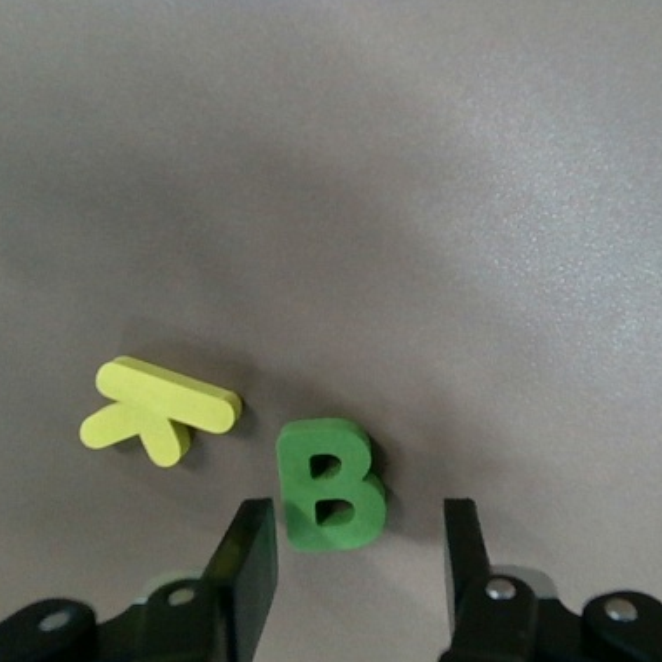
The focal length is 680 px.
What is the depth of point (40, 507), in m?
0.168
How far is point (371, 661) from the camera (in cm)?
17.4
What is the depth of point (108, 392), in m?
0.156
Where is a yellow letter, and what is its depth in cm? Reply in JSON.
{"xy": [159, 410], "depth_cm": 15.7}
